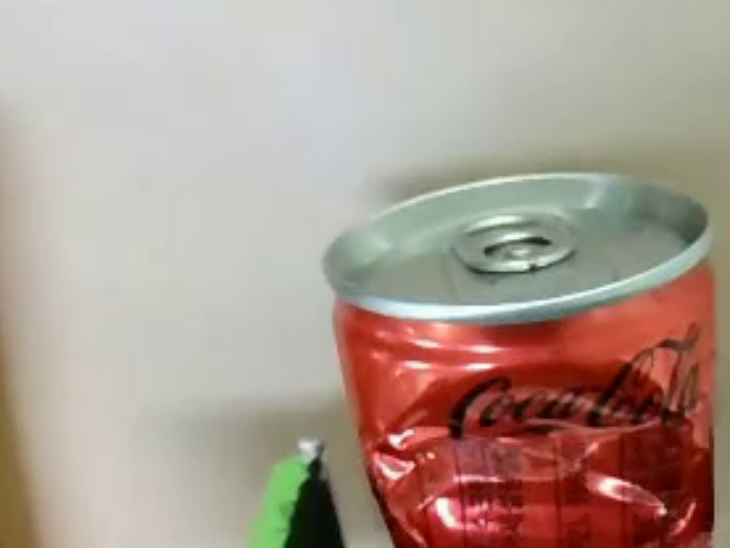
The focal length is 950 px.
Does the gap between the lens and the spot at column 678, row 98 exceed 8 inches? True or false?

false

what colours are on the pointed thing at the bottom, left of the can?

bright green and black

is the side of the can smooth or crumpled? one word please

crumpled

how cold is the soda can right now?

i can't tell its temperature from a photo.

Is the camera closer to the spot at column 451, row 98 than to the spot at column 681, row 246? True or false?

false

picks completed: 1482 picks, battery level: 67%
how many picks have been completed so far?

1482 picks have been completed so far.

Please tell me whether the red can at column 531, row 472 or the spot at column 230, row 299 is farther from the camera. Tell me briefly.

Probably the spot at column 230, row 299.

